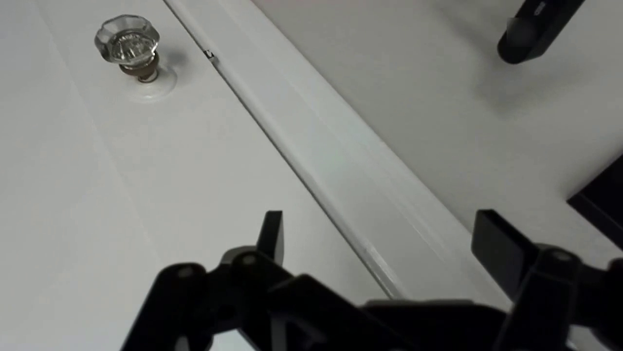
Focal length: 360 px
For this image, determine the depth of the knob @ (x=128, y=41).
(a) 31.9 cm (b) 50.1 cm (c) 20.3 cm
a
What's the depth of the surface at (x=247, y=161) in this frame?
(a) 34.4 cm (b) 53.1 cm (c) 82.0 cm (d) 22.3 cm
a
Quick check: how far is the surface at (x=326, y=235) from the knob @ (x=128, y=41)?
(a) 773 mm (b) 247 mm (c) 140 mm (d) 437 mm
b
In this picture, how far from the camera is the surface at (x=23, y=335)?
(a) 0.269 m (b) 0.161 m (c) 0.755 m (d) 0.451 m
a
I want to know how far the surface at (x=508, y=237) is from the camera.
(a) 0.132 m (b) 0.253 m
a
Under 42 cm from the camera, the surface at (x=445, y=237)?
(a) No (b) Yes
b
